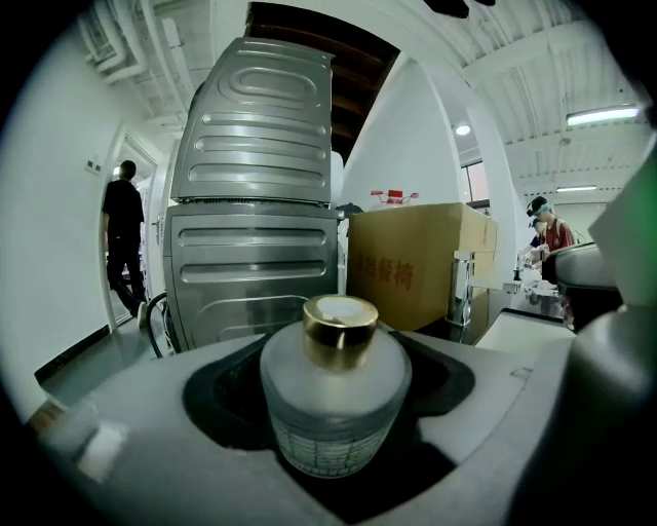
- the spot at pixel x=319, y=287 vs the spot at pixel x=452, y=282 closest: the spot at pixel x=452, y=282
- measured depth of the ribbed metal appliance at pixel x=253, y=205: 37.3 centimetres
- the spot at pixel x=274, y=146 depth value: 37.6 centimetres
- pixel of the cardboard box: x=411, y=262
